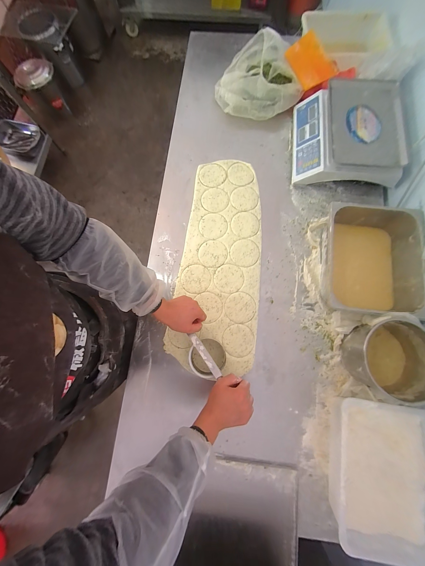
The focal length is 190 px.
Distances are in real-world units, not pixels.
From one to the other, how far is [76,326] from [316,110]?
99.6 centimetres

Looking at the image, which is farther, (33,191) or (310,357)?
(310,357)

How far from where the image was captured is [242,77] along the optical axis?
730 millimetres

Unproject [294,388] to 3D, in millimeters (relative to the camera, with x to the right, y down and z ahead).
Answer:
(246, 315, 577)

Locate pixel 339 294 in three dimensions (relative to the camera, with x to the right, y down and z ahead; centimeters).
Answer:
(41.6, 3.8, 63.3)

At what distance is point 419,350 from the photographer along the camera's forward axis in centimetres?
51.8

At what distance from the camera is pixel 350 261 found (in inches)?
25.10

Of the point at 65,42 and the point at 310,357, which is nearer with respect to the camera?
the point at 310,357

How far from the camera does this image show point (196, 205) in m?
0.695

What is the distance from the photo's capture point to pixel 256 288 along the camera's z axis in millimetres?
623

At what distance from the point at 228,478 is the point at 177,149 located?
44.31 inches

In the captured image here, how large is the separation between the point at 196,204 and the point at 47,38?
2.306 metres

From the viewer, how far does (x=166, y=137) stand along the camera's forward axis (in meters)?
1.533

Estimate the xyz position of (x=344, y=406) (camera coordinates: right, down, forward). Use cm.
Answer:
(33.4, 31.2, 48.9)

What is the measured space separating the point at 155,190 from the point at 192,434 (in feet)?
5.747

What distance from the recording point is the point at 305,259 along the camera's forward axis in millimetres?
649

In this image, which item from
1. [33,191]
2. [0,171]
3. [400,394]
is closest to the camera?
[0,171]

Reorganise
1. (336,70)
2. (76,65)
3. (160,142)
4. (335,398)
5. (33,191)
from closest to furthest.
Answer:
(33,191)
(335,398)
(336,70)
(160,142)
(76,65)

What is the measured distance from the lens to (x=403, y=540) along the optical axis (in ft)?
1.455

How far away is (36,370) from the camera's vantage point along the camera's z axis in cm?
21.9

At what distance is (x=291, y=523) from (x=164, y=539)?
48.6 centimetres

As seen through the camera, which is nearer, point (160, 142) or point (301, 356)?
point (301, 356)

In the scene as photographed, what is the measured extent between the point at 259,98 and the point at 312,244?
0.594m
